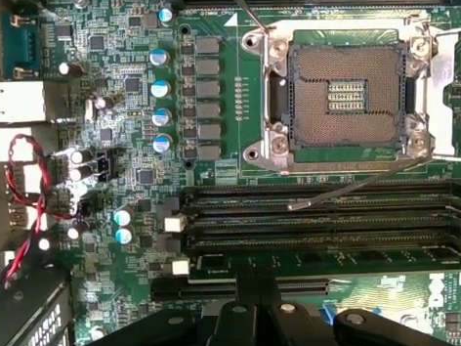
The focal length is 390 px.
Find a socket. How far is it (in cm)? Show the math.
Pixel: (344, 97)
Edges: (261, 95), (443, 90)
Apparent size = sqrt((443 - 261)**2 + (95 - 90)**2) = 182 px
Actual size ~ 8.7 cm
Distance from the camera = focal length * actual size / apparent size = 390 * 8.7 / 182 = 18.6 cm
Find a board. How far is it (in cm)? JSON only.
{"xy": [128, 83], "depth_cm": 19.0}
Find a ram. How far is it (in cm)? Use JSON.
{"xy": [354, 259], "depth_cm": 18.2}
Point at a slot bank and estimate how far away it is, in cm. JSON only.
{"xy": [324, 214], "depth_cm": 19.6}
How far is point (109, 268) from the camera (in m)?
0.199
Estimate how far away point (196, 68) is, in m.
0.185
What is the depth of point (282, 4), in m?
0.187
